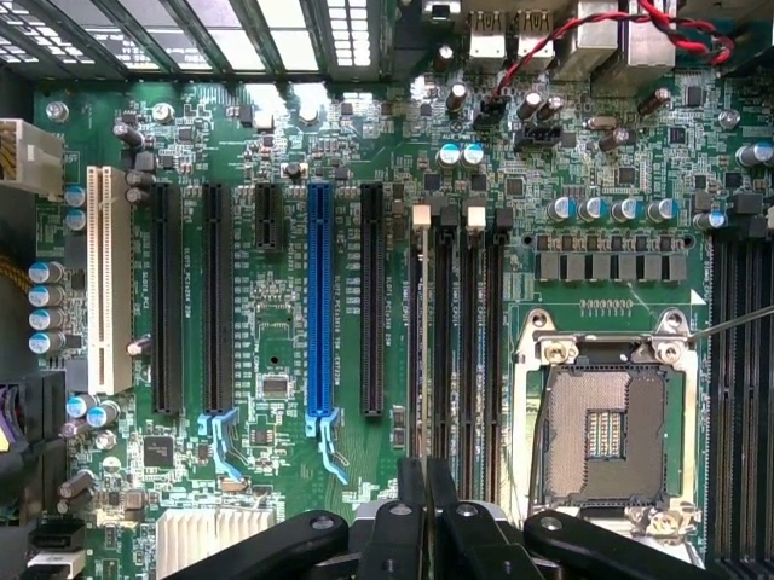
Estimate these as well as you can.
What is the distance between the ram @ (420, 351) and the processor socket @ (605, 435), measured point to point? -> 0.084 meters
Tell me if the processor socket would slide into a 0.1 meters opening without touching the sides. -> yes
I'd like the distance from the camera to the processor socket. -> 0.194 meters
